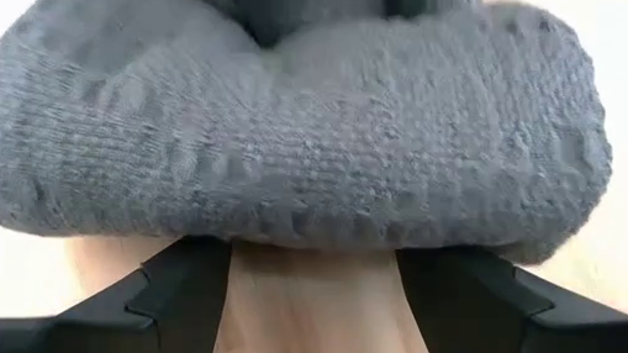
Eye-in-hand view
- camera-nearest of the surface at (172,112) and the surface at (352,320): the surface at (172,112)
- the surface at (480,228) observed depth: 8 centimetres
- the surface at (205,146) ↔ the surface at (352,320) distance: 6 centimetres
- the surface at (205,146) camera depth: 7 centimetres
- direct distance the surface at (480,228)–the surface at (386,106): 3 centimetres
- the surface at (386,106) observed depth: 8 centimetres
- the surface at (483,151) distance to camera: 8 centimetres
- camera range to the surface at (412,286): 10 centimetres
